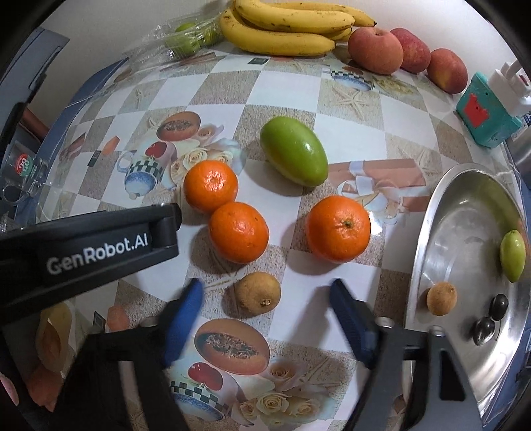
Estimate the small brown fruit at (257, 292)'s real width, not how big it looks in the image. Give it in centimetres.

2.4

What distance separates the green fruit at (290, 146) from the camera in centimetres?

11.8

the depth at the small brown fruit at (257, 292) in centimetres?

10.6

